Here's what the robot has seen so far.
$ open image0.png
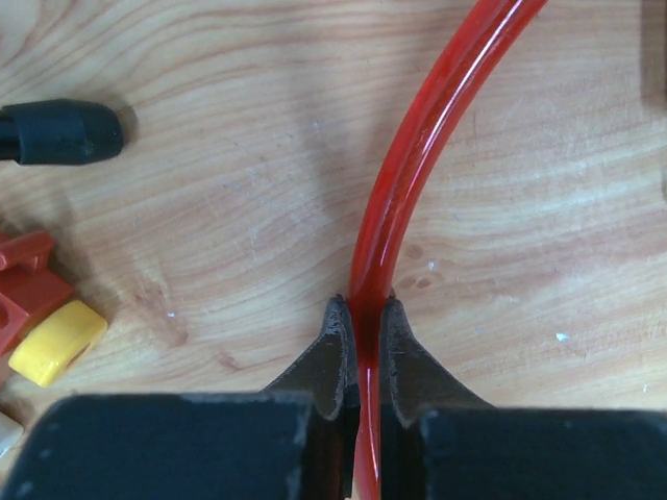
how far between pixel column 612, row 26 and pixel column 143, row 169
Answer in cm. roughly 14.3 cm
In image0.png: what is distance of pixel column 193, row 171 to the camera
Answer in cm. roughly 14.5 cm
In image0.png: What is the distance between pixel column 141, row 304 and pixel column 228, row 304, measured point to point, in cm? roughly 3.1 cm
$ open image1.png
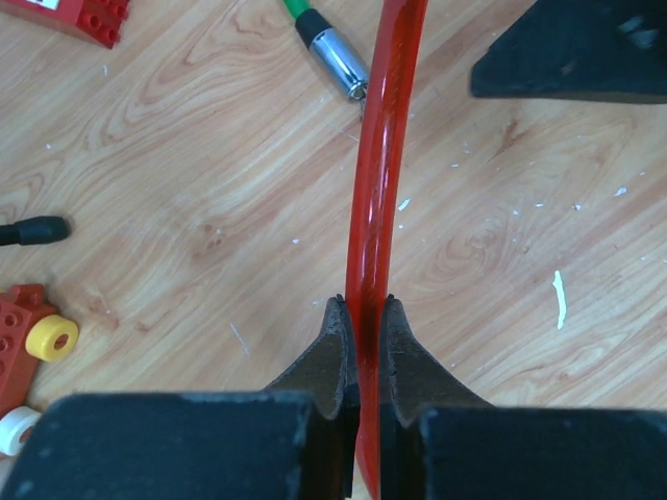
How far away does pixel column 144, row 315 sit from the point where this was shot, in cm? roughly 30.1 cm
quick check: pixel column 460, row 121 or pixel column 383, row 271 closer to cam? pixel column 383, row 271
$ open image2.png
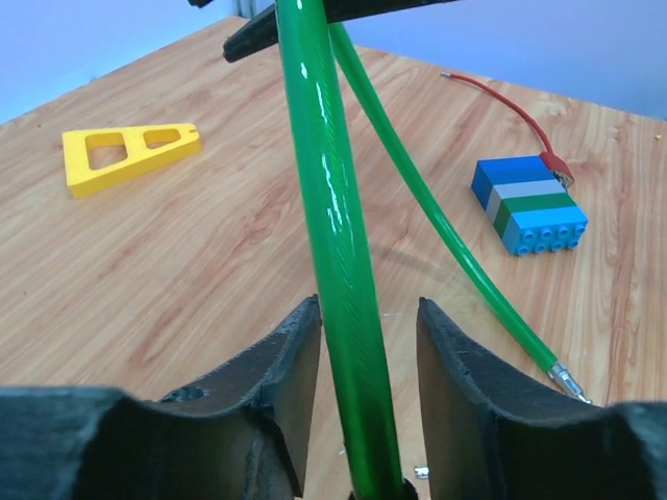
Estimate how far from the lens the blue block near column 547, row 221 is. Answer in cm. roughly 35.7 cm
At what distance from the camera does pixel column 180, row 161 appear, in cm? roughly 46.9 cm
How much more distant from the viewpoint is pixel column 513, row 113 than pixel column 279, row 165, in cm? roughly 7.7 cm
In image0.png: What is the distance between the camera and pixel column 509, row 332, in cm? roughly 14.6 cm
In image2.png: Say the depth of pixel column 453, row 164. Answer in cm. roughly 46.6 cm
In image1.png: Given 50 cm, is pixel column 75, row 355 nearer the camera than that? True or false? true
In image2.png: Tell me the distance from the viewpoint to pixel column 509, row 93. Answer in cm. roughly 57.8 cm
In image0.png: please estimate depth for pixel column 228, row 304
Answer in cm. roughly 15.8 cm
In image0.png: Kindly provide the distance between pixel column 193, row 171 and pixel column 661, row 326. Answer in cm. roughly 15.9 cm
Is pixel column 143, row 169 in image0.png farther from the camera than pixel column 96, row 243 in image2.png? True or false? false
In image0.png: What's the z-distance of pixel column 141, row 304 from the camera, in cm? roughly 16.3 cm
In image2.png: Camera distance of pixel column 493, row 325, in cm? roughly 32.4 cm
